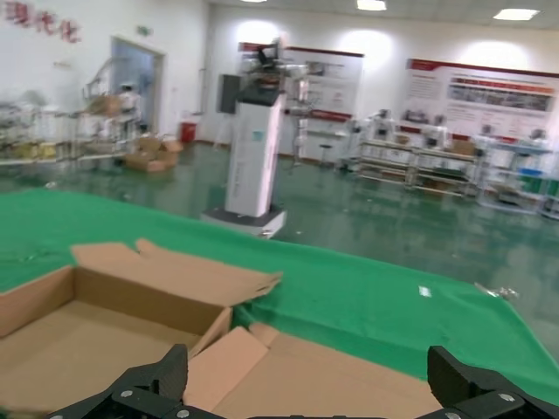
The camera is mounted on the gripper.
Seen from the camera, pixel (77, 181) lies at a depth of 395 centimeters.
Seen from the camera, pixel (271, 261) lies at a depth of 73 centimeters.
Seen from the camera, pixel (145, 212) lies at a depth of 90 centimeters.
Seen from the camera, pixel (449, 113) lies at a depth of 591 centimeters.
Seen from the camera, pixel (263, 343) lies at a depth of 45 centimeters.
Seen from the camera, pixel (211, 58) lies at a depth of 668 centimeters.
